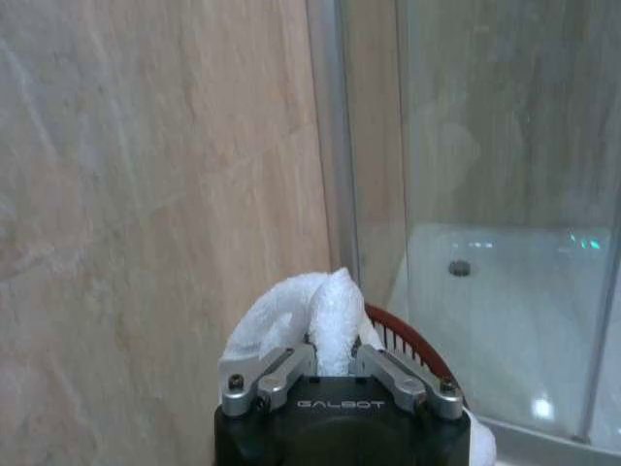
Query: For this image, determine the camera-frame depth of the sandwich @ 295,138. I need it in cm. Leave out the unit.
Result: no sandwich in view
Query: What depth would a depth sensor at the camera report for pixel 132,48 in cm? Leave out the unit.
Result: 21.4
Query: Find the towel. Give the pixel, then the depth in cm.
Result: 320,311, 15.6 cm
